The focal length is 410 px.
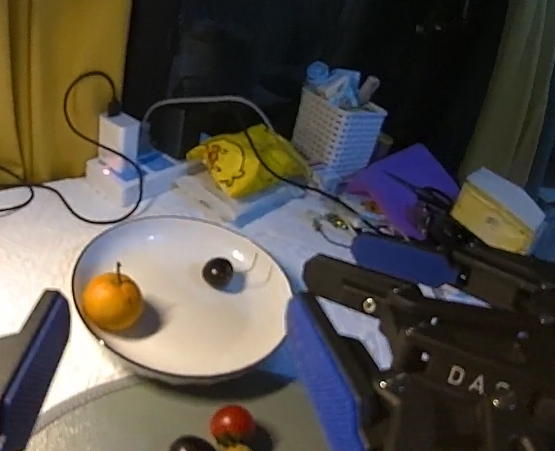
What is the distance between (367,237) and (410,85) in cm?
99.0

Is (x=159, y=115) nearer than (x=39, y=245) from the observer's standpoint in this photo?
No

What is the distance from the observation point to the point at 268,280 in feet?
1.189

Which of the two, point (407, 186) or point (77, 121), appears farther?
point (407, 186)

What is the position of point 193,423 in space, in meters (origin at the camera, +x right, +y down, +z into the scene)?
(-0.049, 0.133, 0.244)

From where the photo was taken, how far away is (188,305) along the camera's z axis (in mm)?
326

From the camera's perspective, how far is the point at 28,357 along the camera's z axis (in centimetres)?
7.4

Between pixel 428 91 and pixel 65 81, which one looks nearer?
pixel 65 81

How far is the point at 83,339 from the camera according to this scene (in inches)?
10.63

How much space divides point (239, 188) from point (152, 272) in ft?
0.491

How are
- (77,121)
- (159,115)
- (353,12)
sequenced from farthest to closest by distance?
(353,12) > (159,115) > (77,121)

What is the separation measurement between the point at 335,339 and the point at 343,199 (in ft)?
1.425

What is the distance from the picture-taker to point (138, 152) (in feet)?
1.503

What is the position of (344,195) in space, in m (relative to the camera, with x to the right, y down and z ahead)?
(0.089, -0.038, 0.532)

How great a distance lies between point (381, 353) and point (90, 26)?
411mm

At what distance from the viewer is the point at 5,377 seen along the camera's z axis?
0.214ft

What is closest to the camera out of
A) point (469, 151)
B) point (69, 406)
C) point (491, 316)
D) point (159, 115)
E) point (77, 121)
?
point (491, 316)

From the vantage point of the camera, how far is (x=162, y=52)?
0.477 metres

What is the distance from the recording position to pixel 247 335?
31.9 cm

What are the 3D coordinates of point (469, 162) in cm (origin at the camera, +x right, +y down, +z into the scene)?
(51.9, -15.2, 98.2)

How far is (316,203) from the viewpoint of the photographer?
0.535 m

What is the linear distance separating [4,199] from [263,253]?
0.281 metres

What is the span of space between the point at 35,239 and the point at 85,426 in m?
0.201
